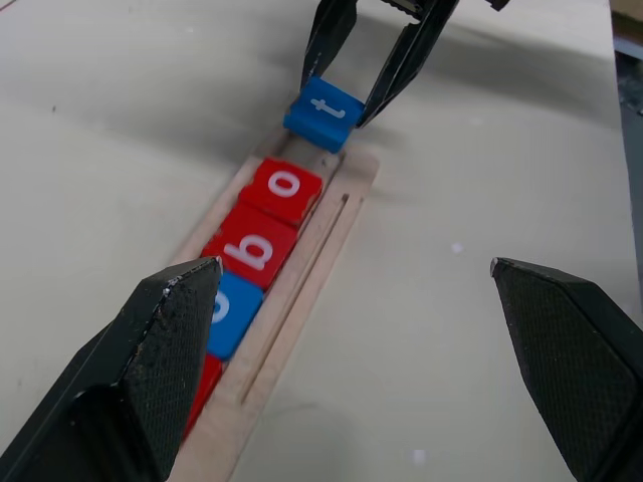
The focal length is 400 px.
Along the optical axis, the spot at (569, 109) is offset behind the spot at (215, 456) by 12.6 centimeters.
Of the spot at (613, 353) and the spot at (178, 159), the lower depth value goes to the spot at (613, 353).
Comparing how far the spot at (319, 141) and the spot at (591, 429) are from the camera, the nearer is the spot at (591, 429).
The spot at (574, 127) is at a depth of 24.8 centimeters.
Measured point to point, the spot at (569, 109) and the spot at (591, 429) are 25.3 centimeters apart.
